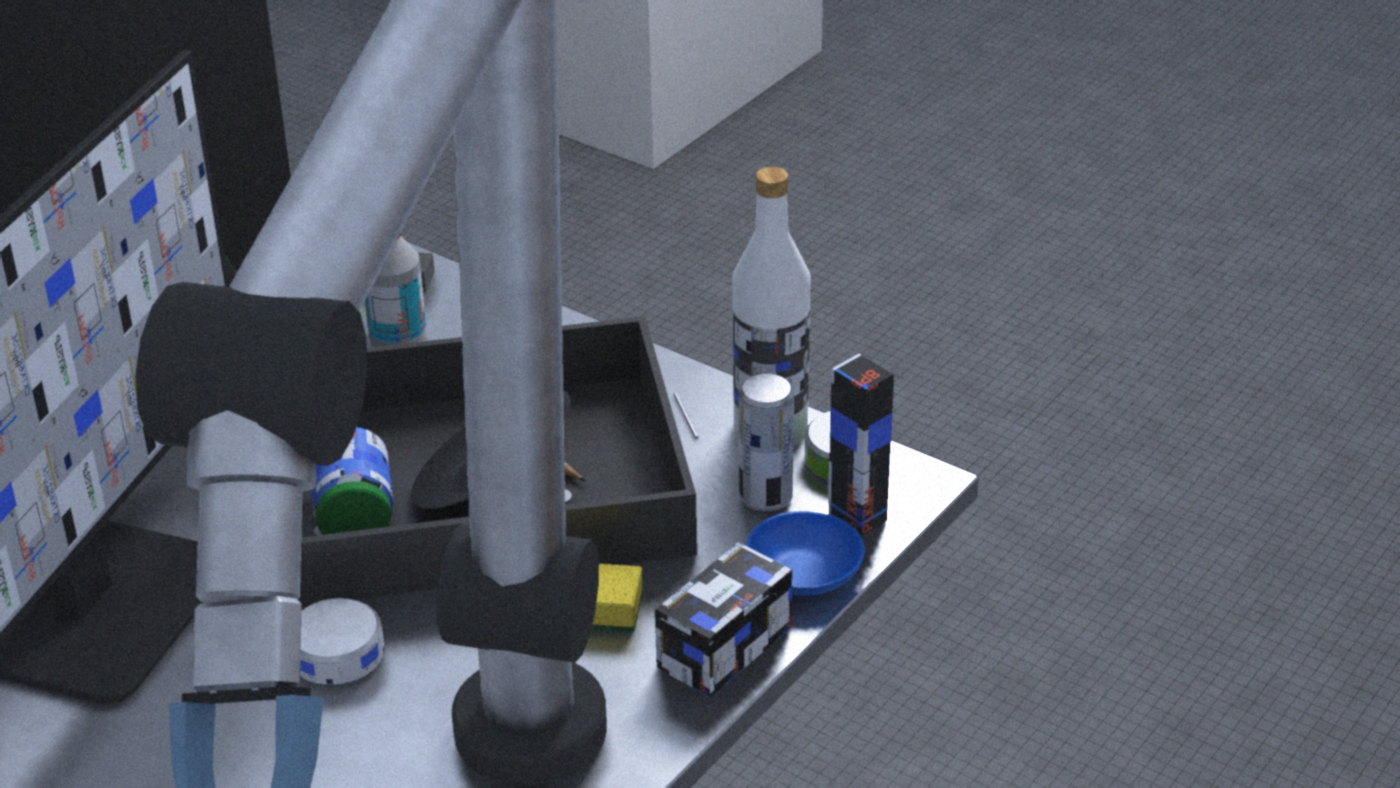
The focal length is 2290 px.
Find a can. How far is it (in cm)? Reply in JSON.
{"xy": [766, 442], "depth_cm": 217.9}
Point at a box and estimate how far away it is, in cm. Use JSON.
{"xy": [860, 443], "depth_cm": 213.9}
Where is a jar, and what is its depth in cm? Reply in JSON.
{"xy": [354, 488], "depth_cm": 215.2}
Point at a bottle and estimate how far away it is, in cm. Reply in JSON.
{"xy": [397, 300], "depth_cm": 241.9}
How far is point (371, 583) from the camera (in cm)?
213.3
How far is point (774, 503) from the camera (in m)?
2.23
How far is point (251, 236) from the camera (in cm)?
271.0
